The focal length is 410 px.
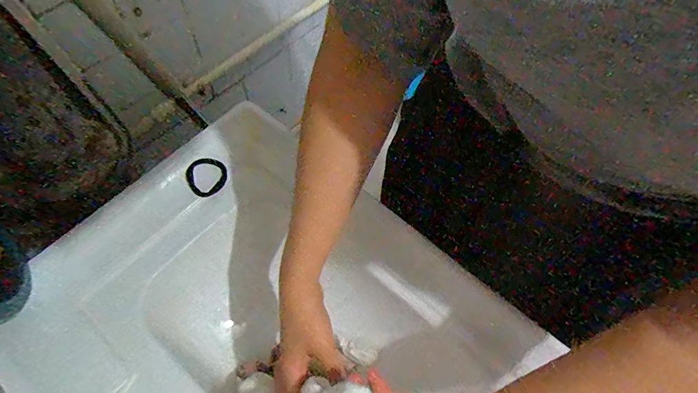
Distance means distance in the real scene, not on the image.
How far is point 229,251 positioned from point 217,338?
0.108 meters

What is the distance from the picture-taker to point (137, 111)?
491mm

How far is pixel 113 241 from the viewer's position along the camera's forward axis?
483 mm

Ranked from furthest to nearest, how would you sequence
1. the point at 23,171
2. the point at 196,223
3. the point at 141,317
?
the point at 196,223
the point at 141,317
the point at 23,171

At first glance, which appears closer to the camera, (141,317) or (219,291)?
(141,317)

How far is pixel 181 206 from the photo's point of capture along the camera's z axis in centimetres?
51.9

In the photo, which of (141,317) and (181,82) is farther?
(181,82)

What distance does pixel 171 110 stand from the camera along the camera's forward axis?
1.743 ft

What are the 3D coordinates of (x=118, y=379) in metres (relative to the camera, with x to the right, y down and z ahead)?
(-0.241, 0.191, 0.432)

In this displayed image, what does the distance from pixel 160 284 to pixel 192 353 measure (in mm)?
92

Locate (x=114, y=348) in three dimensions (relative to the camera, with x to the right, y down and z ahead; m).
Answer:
(-0.249, 0.162, 0.440)

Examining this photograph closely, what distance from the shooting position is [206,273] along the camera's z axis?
0.522 metres

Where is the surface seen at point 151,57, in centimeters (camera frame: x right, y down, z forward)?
(-22.8, -16.0, 47.8)

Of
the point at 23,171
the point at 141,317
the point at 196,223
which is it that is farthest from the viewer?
the point at 196,223

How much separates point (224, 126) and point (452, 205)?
0.330m

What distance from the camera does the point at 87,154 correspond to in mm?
464

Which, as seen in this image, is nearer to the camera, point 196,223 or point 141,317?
point 141,317

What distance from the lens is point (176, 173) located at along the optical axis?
1.723ft

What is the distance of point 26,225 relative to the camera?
1.447 ft

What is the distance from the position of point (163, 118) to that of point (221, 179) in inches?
4.12

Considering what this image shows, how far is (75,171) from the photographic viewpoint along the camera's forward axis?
1.516 ft

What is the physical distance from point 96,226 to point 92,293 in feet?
0.254

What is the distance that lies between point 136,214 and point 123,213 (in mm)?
13
